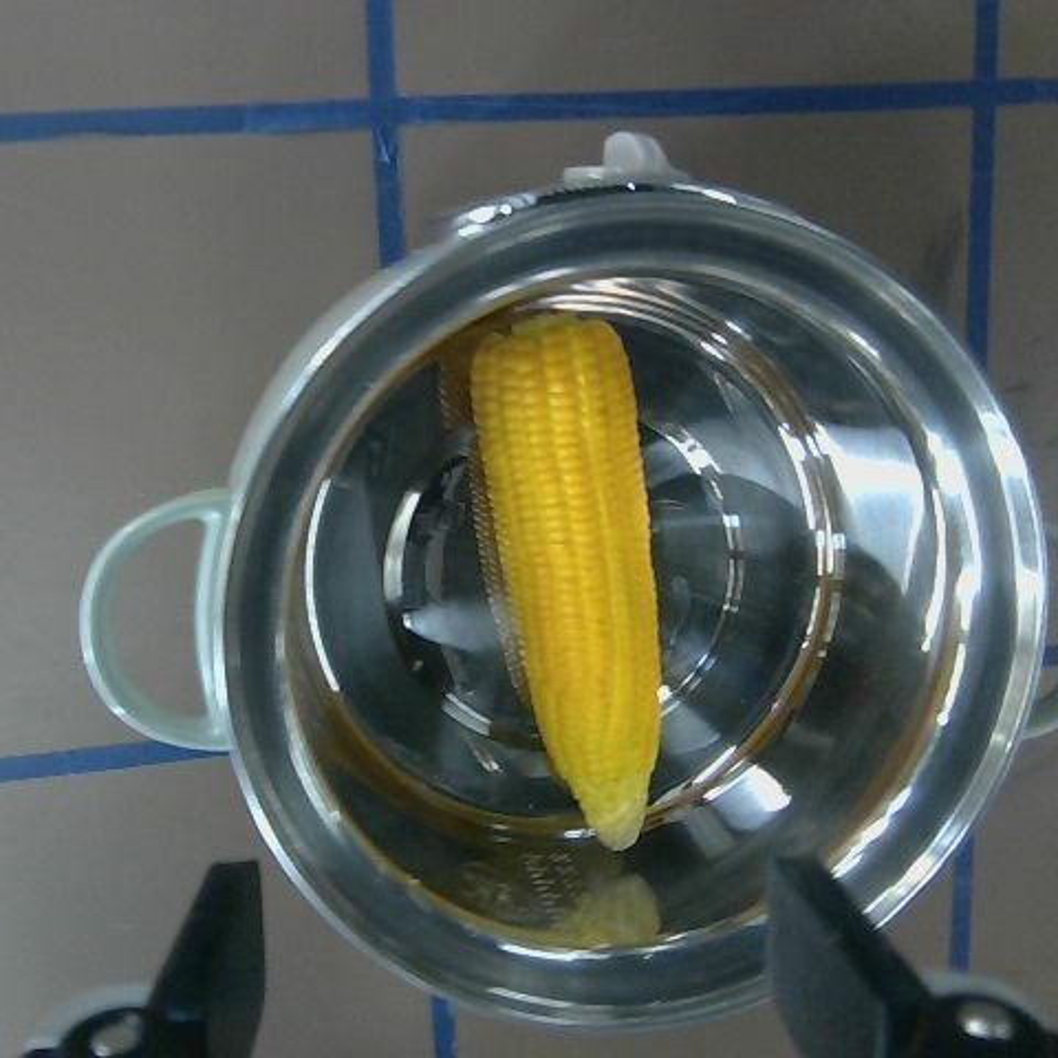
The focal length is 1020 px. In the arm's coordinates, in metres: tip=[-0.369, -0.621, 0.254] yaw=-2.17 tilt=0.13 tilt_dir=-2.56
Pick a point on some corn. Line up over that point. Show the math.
Corn: at (552, 386)
Spot straight below the gripper: (393, 600)
Gap right in the picture ≈ 0.044 m
Gap up in the picture ≈ 0.077 m
Picture right, in the arm's axes = (cos(yaw), sin(yaw)) = (cos(-2.17), sin(-2.17)) = (-0.564, -0.826)
Picture up, in the arm's axes = (-sin(yaw), cos(yaw)) = (0.826, -0.564)
Move = gap right * picture right + gap up * picture up = 0.044 * (-0.564, -0.826) + 0.077 * (0.826, -0.564) = (0.039, -0.080) m
Target = tip + move = (-0.369, -0.621) + (0.039, -0.080) = (-0.330, -0.701) m
Distance to move = sqrt(0.039^2 + (-0.080)^2) = 0.089 m
Already lined up (within 0.02 m)? 0.089 >= 0.02, so no
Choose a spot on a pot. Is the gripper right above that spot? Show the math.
Pot: at (851, 534)
Spot straight below the gripper: (393, 600)
Gap right in the picture ≈ 0.154 m
Gap up in the picture ≈ 0.026 m
Picture right, in the arm's axes = (cos(yaw), sin(yaw)) = (cos(-2.17), sin(-2.17)) = (-0.564, -0.826)
Picture up, in the arm's axes = (-sin(yaw), cos(yaw)) = (0.826, -0.564)
Move = gap right * picture right + gap up * picture up = 0.154 * (-0.564, -0.826) + 0.026 * (0.826, -0.564) = (-0.065, -0.142) m
Target = tip + move = (-0.369, -0.621) + (-0.065, -0.142) = (-0.434, -0.763) m
Distance to move = sqrt((-0.065)^2 + (-0.142)^2) = 0.156 m
Lined up (within 0.02 m)? 0.156 >= 0.02, so no
